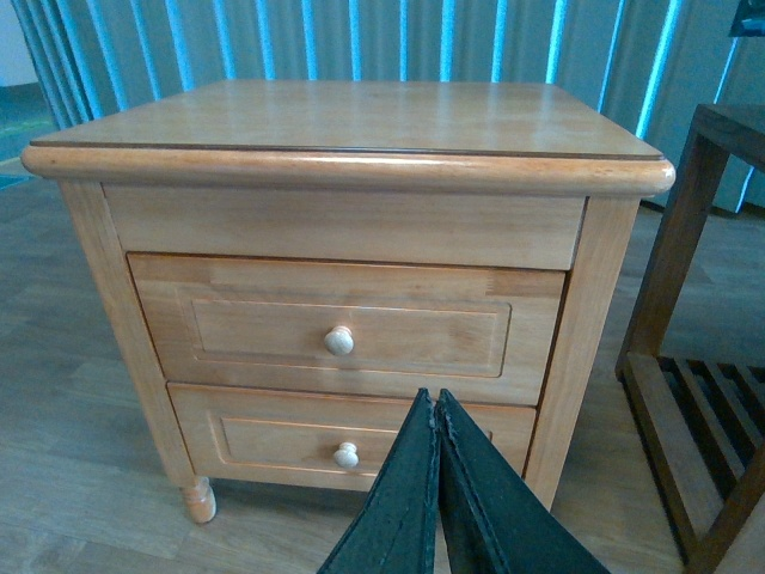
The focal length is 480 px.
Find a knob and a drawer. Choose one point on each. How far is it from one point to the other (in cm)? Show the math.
Knob: pixel (338, 341), depth ≈ 40.9 cm
Drawer: pixel (232, 322), depth ≈ 43.3 cm
Offset in the image plane ≈ 10.0 cm
Depth offset = 43.3 - 40.9 = 2.4 cm
Distance = sqrt(offset in the image plane^2 + depth offset^2) = sqrt(10.0^2 + 2.4^2) = 10.3 cm
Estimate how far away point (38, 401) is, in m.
0.830
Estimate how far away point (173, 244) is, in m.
0.394
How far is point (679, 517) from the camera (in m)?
0.584
